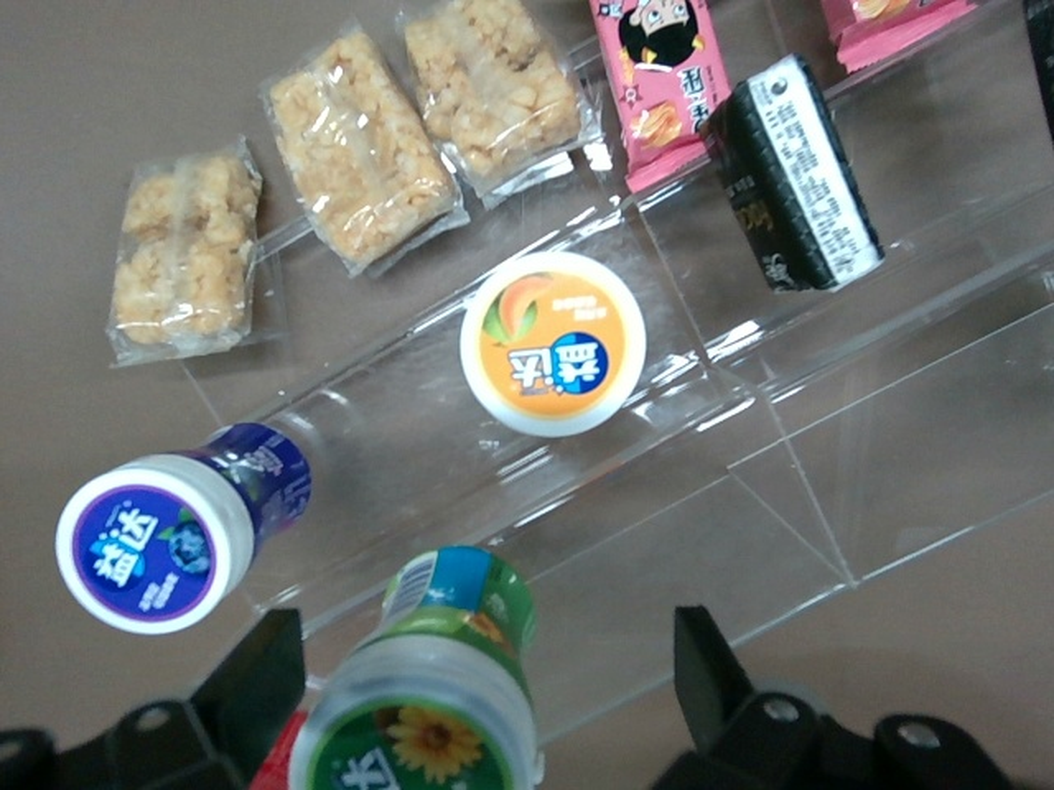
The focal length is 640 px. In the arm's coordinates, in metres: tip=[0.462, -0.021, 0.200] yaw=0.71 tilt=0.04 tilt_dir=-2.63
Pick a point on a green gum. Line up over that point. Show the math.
Green gum: at (432, 700)
Going straight down, the gripper lands at: (533, 444)
Gap right in the image ≈ -0.011 m
Gap up in the image ≈ -0.009 m
Image right, in the arm's axes = (cos(yaw), sin(yaw)) = (cos(0.71), sin(0.71)) = (0.758, 0.652)
Image up, in the arm's axes = (-sin(yaw), cos(yaw)) = (-0.652, 0.758)
Move = gap right · image right + gap up · image up = -0.011 · (0.758, 0.652) + (-0.009) · (-0.652, 0.758) = (-0.002, -0.014) m
New position = tip + move = (0.462, -0.021) + (-0.002, -0.014) = (0.460, -0.035) m
Length of the move = √((-0.002)² + (-0.014)²) = 0.014 m
Already lined up (within 0.02 m)? 0.014 < 0.02, so yes
